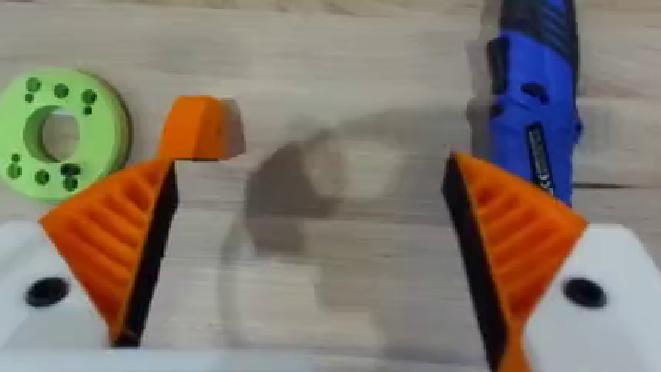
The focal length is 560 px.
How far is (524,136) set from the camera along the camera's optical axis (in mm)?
336

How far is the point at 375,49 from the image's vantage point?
1.228 ft

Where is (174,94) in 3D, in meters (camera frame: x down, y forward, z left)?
(-0.062, 0.375, 0.106)

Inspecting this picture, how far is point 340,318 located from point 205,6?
0.752ft

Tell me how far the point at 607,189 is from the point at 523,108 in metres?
0.092

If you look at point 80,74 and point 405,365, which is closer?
point 80,74

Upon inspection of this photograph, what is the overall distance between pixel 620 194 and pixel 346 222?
0.179m

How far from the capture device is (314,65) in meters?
0.375

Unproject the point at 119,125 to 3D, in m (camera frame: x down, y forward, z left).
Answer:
(-0.040, 0.359, 0.138)

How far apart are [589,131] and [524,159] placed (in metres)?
0.072

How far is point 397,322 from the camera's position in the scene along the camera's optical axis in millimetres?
382

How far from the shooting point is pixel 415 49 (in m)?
0.375

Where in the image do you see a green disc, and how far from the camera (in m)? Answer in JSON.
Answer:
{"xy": [57, 131], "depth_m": 0.373}

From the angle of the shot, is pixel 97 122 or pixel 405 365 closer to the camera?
pixel 97 122

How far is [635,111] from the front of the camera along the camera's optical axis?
1.237 feet

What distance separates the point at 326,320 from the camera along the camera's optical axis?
15.01 inches

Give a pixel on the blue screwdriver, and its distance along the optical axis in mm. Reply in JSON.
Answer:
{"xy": [534, 43], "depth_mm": 339}

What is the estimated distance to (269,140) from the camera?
376 millimetres
